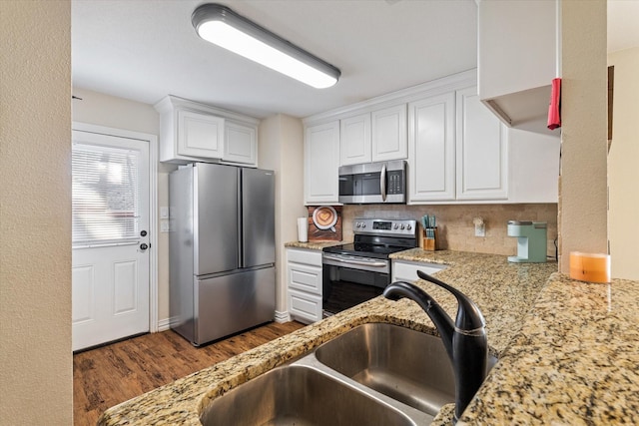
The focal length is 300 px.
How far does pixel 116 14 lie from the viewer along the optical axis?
1615 millimetres

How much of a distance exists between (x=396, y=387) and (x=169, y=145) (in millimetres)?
2893

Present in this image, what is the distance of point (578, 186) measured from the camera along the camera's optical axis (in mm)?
892

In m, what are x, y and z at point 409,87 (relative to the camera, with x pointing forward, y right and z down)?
(2.65, 0.79, -1.11)

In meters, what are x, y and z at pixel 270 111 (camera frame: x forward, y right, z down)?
(3.30, -0.54, -1.11)

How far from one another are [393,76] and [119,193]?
107 inches

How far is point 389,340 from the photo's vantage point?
100 centimetres

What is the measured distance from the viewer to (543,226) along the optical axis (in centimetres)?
204

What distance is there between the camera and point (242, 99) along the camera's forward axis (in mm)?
2926

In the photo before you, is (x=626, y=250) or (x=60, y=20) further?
(x=626, y=250)

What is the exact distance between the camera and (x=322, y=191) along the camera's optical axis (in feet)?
11.1

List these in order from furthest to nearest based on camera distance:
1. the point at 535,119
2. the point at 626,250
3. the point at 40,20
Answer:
the point at 626,250
the point at 535,119
the point at 40,20

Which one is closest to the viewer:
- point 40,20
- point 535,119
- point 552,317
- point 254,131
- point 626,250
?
point 552,317

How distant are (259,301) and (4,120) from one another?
260 cm

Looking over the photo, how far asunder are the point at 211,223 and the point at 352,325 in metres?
2.20

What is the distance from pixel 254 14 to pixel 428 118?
64.5 inches

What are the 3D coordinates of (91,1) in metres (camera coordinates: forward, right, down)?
(1.52, -1.15, -1.06)

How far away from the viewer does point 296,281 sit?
3.31 meters

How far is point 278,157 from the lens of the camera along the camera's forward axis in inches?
135

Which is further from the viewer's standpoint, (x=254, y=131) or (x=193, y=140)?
(x=254, y=131)

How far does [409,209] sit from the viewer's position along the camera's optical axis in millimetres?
3031

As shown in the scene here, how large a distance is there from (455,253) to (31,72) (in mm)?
2737

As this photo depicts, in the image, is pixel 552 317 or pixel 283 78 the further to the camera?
pixel 283 78
